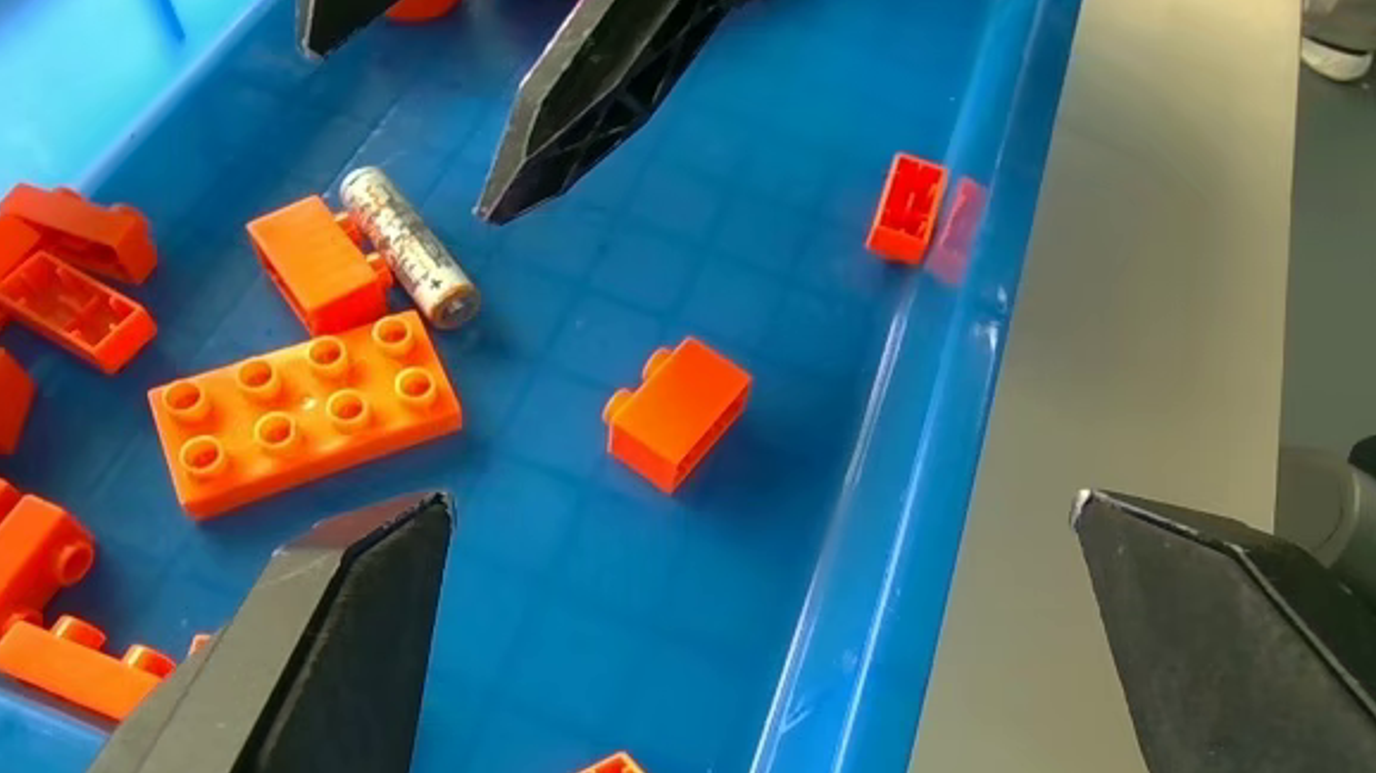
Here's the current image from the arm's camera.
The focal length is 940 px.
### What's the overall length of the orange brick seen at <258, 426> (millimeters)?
approx. 57 mm

